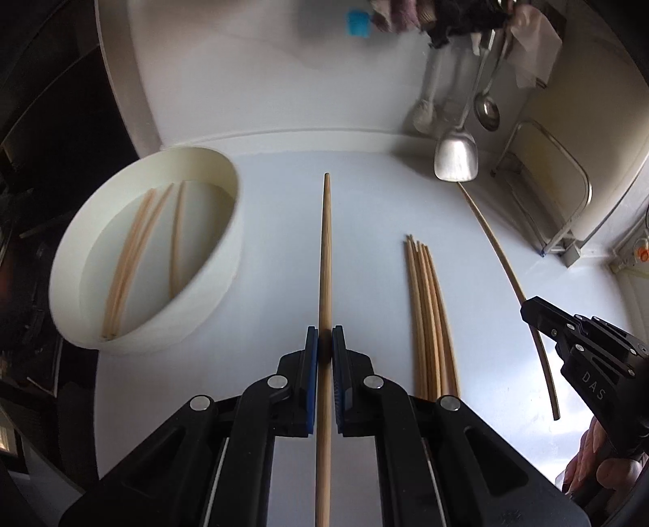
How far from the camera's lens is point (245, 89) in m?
0.301

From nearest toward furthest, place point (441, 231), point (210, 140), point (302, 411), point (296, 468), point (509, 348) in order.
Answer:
point (302, 411)
point (296, 468)
point (509, 348)
point (441, 231)
point (210, 140)

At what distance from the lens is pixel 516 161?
1.248ft

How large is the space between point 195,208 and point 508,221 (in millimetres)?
488

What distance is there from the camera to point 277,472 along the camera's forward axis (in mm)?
162

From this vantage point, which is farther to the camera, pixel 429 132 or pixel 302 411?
pixel 429 132

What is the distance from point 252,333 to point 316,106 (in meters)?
0.351

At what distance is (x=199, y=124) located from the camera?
33.6 cm

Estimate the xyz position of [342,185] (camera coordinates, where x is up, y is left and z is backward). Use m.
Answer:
(0.123, -0.026, -0.352)

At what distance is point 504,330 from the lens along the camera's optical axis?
23.8cm

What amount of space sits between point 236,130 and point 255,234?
21.8 centimetres

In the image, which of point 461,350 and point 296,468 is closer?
point 296,468

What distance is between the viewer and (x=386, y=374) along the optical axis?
21.5 centimetres

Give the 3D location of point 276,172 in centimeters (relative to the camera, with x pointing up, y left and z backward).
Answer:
(15.2, 7.5, -36.5)

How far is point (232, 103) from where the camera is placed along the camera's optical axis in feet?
1.044

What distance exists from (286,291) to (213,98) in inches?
13.09

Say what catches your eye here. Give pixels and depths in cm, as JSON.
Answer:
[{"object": "counter", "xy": [263, 284], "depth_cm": 26.2}, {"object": "chopstick", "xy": [325, 251], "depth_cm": 16.3}]

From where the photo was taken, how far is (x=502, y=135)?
35.9 centimetres
